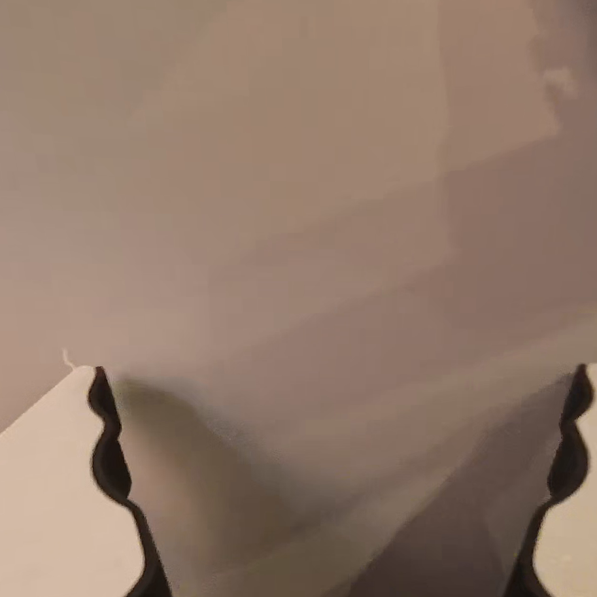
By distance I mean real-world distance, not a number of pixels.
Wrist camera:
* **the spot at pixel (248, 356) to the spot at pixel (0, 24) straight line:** 11.9 cm
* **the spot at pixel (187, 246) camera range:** 15.1 cm
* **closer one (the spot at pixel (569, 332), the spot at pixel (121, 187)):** The spot at pixel (569, 332)
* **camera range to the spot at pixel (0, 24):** 17.3 cm
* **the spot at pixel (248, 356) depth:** 14.1 cm
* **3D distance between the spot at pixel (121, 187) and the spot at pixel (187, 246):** 2.5 cm
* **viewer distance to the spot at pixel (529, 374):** 13.1 cm
